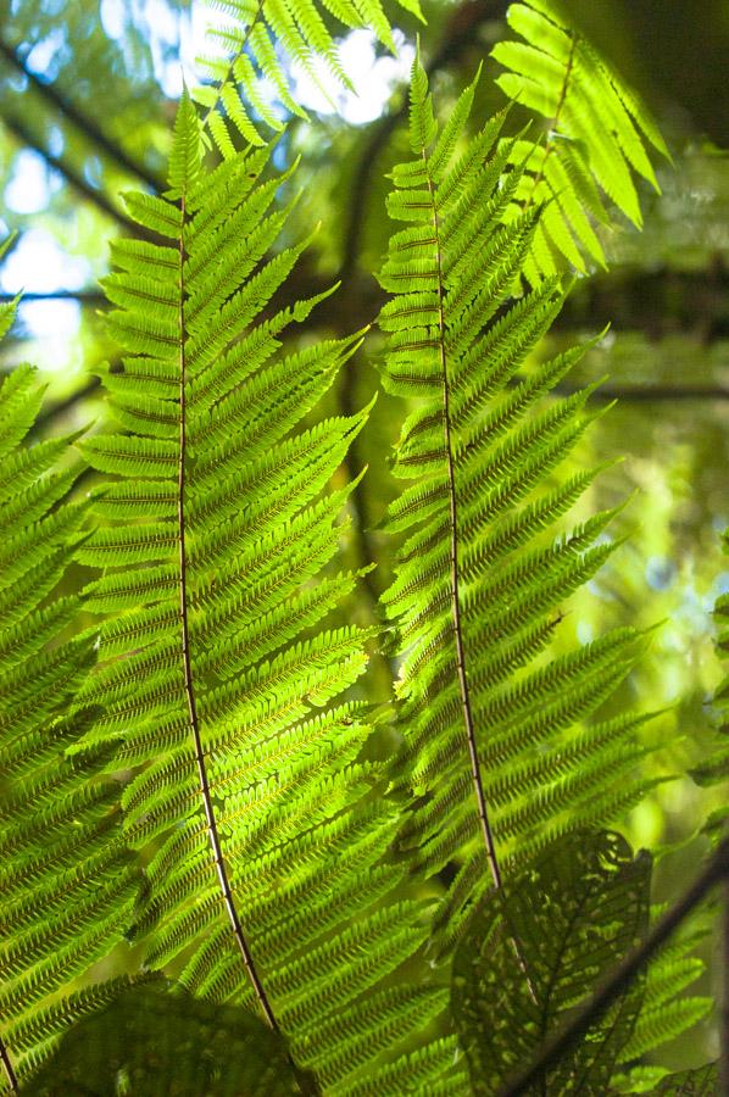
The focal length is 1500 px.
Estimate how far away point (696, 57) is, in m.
0.752
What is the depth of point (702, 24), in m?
0.744
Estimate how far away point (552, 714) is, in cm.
83.1
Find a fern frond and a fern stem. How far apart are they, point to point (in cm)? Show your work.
Fern frond: at (239, 638), depth ~ 83.1 cm
Fern stem: at (189, 670), depth ~ 82.5 cm
Gap across the image ~ 3.2 cm
Depth gap = 83.1 - 82.5 = 0.6 cm
Distance = sqrt(gap across the image**2 + depth gap**2) = sqrt(3.2**2 + 0.6**2) = 3.3 cm
